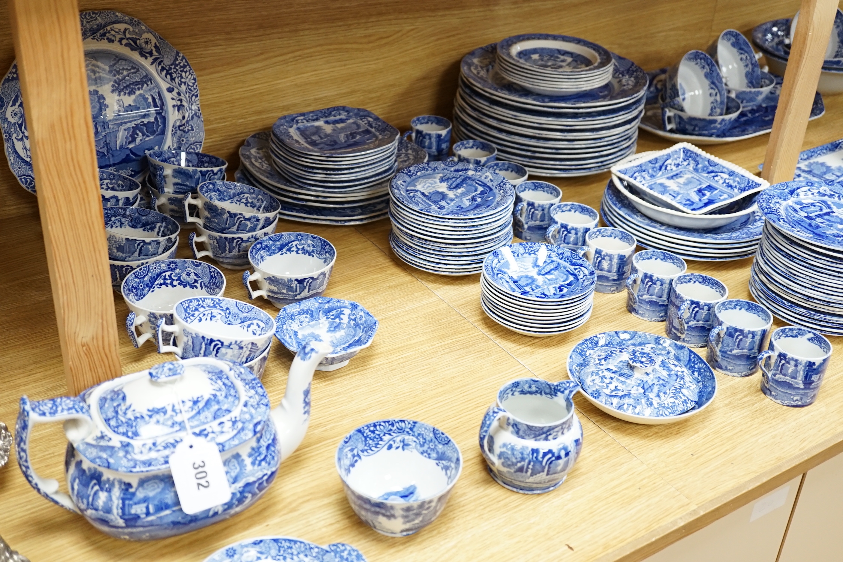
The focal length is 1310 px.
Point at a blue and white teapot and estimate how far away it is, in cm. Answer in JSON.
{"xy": [151, 433], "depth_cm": 113.4}
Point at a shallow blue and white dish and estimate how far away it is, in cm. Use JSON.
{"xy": [688, 179], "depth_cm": 169.7}
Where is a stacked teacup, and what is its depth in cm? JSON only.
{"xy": [230, 221], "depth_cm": 152.1}
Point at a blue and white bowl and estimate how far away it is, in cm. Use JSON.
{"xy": [653, 372], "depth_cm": 140.2}
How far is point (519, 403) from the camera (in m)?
1.30
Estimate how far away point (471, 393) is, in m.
1.37
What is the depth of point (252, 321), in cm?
139.2
